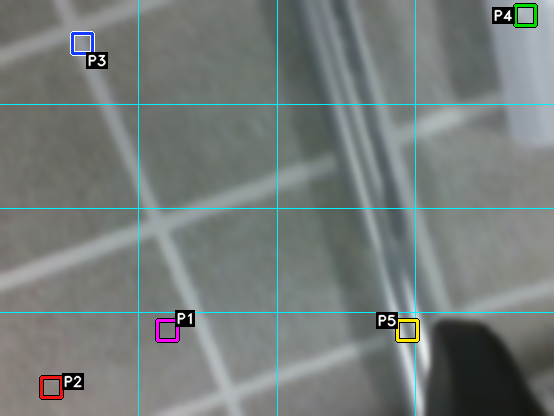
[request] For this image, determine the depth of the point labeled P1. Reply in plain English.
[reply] Close to 0.161 m.
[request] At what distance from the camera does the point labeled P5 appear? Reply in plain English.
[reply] Its depth is about 0.163 m.
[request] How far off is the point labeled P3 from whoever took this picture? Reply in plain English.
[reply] Roughly 0.146 m.
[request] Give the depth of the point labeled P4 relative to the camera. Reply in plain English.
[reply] Somewhere near 0.139 m.
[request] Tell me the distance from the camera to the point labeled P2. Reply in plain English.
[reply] Roughly 0.162 m from the viewpoint.
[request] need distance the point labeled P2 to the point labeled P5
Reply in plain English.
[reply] Approximately 0.072 m.
